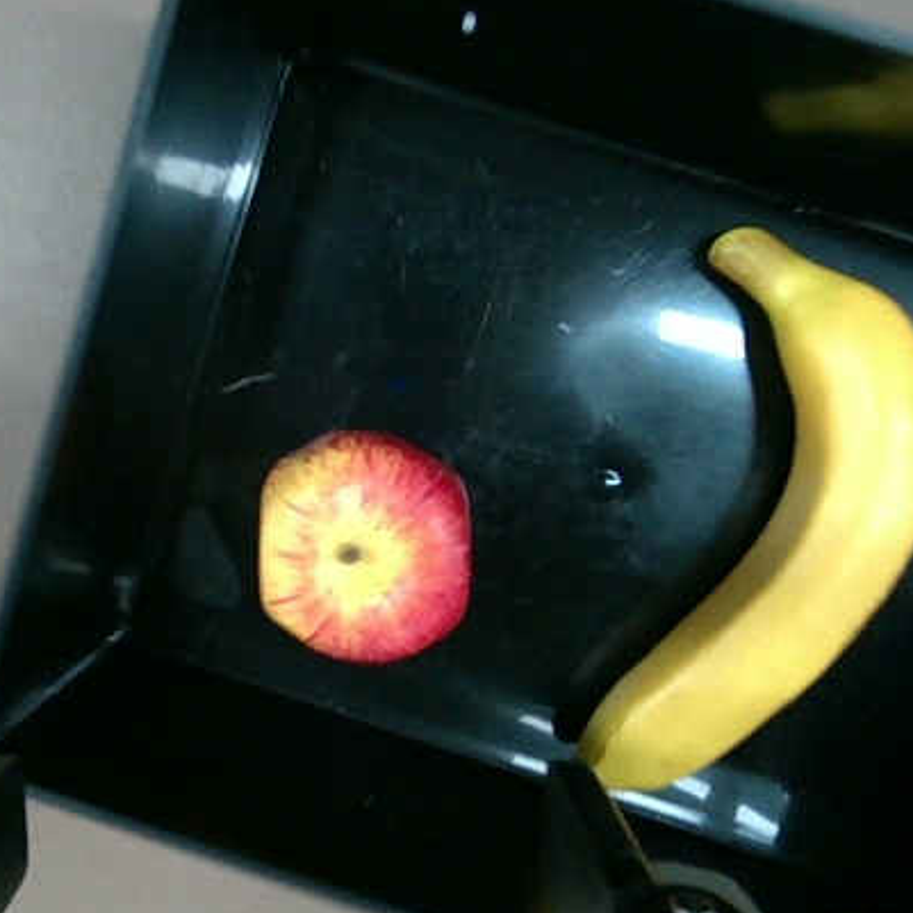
Q: If x runs from the photo's left edge rightward, is the apple's x minus the banana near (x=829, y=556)'s x positive?
1) yes
2) no
A: 2
Q: If sunlight bounced off a mirror at the apple and landed on the banana, which way in the frame would the reflected light travel, left or right?
1) right
2) left
A: 1
